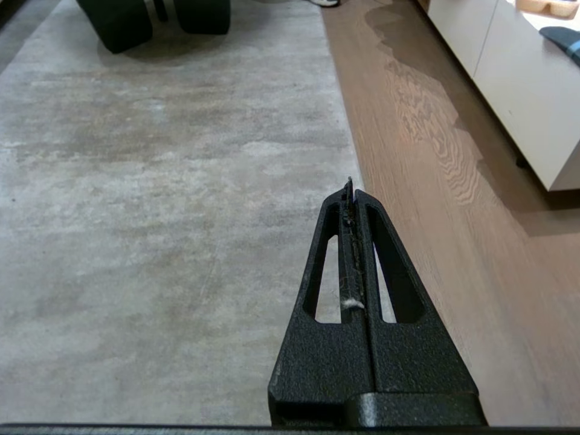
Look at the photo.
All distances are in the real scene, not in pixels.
direct distance pixel 96,288–pixel 231,134: 67 cm.
pixel 96,288 depth estimate: 101 cm.
pixel 432,115 depth: 141 cm.
distance pixel 112,188 to pixel 432,115: 112 cm.
farther from camera (pixel 486,394 vs pixel 112,188): Pixel 112,188.
pixel 406,170 depth (from camera): 123 cm.
pixel 89,373 distance from viewpoint: 87 cm.
pixel 231,134 distance from lens: 139 cm.
